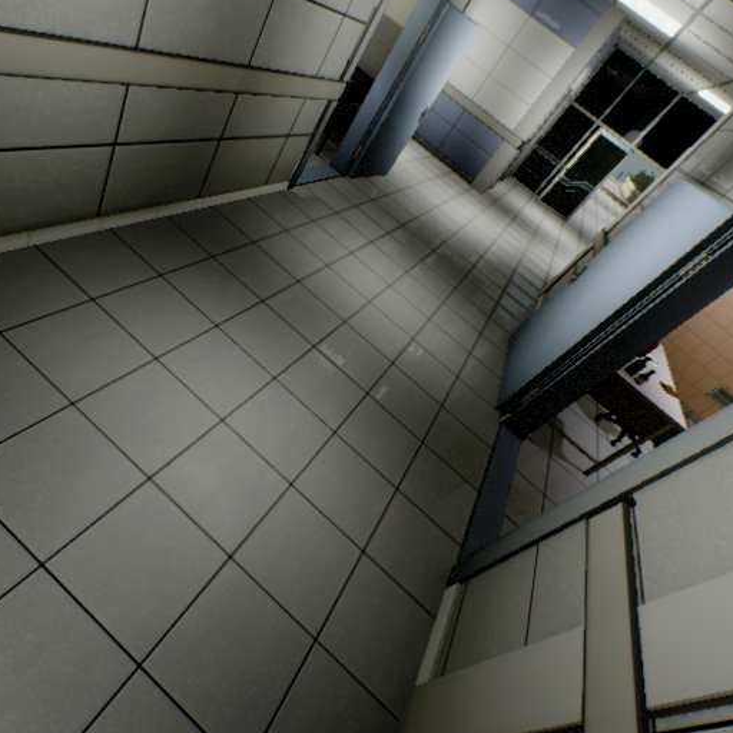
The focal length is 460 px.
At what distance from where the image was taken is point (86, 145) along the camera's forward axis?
2.29 m

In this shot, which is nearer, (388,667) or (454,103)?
(388,667)

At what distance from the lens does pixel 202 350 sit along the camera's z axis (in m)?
2.65

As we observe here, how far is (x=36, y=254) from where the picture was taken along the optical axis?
2.42 metres

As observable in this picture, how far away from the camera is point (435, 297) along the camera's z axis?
484 cm

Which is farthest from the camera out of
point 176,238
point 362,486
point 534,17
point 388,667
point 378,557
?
point 534,17

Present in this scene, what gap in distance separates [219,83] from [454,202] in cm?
552

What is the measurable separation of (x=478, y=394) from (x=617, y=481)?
2.08 m

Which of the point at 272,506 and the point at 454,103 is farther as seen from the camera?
the point at 454,103

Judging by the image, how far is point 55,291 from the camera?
2343 mm

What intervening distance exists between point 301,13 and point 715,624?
3.68 meters

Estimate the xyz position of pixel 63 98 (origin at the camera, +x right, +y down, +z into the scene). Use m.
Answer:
(-1.43, -1.27, 2.00)

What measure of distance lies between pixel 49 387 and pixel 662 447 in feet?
8.61

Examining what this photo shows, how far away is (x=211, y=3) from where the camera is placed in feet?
7.53

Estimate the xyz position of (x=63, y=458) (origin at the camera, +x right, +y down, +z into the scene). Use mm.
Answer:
(-1280, 387, 1871)

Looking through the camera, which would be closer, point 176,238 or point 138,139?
point 138,139

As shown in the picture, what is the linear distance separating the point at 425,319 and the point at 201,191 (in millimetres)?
2279

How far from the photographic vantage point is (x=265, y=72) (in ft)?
9.76

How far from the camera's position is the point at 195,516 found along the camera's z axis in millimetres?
2037

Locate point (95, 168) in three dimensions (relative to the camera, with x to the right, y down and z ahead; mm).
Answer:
(-1540, -1126, 2443)

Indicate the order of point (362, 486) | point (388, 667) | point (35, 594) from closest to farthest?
point (35, 594) → point (388, 667) → point (362, 486)

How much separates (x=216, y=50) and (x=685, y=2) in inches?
207

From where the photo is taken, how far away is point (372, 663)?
2.08 m
